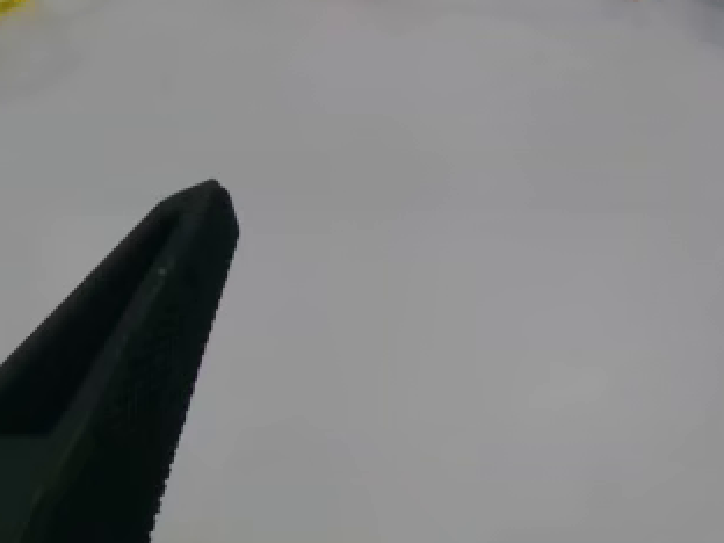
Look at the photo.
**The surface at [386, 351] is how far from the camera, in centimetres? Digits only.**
28.1

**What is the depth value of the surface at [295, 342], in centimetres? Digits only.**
28.6

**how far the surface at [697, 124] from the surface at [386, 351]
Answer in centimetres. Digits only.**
21.4

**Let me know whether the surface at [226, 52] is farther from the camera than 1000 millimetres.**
no

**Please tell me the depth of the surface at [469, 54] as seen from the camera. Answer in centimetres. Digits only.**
42.0

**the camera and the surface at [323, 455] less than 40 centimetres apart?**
yes

